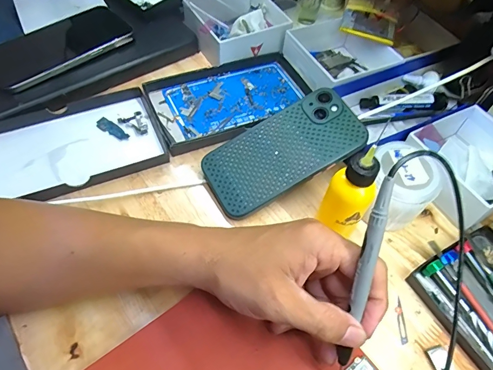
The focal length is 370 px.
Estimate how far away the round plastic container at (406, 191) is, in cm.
33.2
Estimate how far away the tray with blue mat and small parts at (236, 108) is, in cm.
41.7
